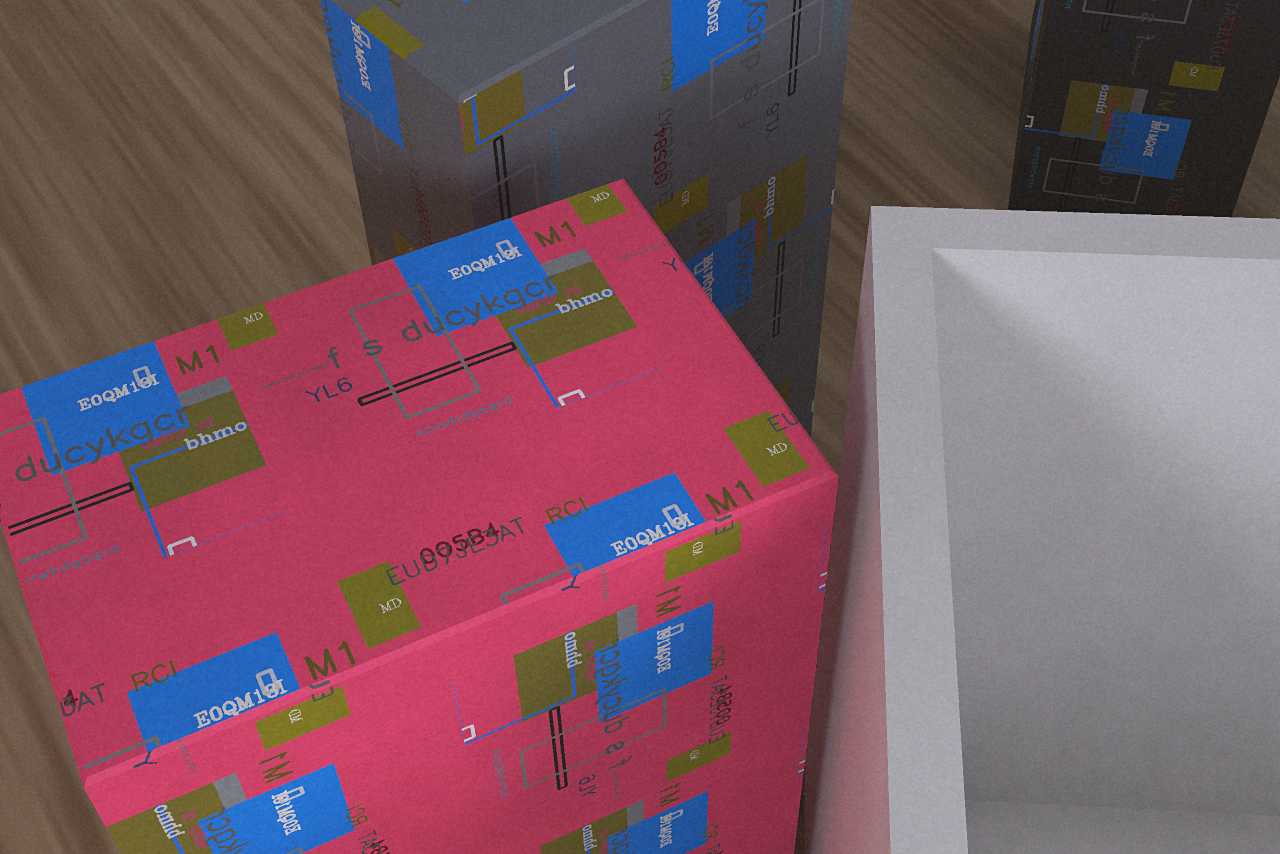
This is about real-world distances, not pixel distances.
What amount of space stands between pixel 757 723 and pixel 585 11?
0.395 ft

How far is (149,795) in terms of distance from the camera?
21.0 centimetres

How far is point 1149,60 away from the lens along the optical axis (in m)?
0.443

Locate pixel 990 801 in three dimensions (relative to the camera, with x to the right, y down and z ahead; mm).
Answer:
(76, 82, 374)

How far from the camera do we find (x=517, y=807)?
0.256m

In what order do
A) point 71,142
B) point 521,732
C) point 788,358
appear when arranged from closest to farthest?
point 521,732, point 788,358, point 71,142

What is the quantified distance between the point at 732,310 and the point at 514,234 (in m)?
0.115

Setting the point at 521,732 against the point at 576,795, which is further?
the point at 576,795

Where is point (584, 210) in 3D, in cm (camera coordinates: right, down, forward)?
(-0.9, -3.3, 26.4)

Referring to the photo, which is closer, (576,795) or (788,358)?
(576,795)

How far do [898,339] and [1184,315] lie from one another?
4.9 centimetres

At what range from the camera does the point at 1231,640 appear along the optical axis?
320mm

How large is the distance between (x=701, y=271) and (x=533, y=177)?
2.51 inches

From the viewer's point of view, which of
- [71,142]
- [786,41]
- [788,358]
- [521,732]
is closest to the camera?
[521,732]

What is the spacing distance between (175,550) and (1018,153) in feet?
1.056

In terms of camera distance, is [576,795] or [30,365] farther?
[30,365]

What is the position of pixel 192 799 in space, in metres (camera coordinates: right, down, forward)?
(-0.056, 0.047, 0.215)

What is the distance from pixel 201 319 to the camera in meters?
0.474

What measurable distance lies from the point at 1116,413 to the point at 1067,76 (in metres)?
0.206

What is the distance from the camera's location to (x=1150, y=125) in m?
0.459

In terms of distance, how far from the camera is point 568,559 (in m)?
0.222

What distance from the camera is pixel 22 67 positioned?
0.545 metres

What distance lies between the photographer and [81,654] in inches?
8.43
